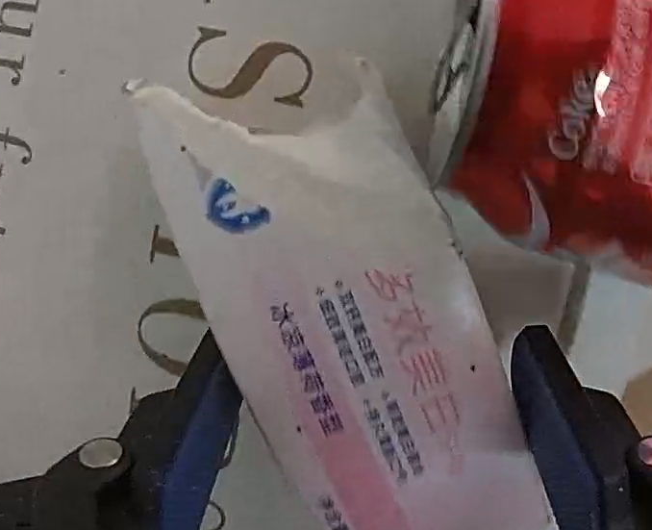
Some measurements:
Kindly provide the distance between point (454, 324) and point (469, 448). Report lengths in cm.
2.8
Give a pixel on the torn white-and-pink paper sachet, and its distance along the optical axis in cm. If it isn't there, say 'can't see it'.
(362, 349), 11.2 cm
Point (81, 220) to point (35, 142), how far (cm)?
2.4
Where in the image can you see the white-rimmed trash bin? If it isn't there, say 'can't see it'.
can't see it
